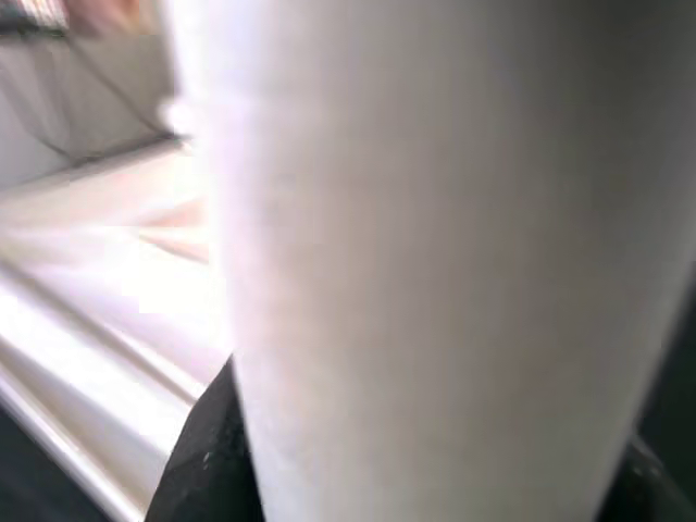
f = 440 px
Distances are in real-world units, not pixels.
Between the spot at 417,66 and the spot at 342,195, the distance is 2.5 cm.
From the viewpoint of this photo, the spot at 442,57 is 6.8 cm away.
As far as I can tell, the spot at 417,66 is 7.1 cm from the camera.
The range from the camera to the spot at 342,195 is 8.1 cm.
The distance between the lens and the spot at 526,201 is 6.3 cm.
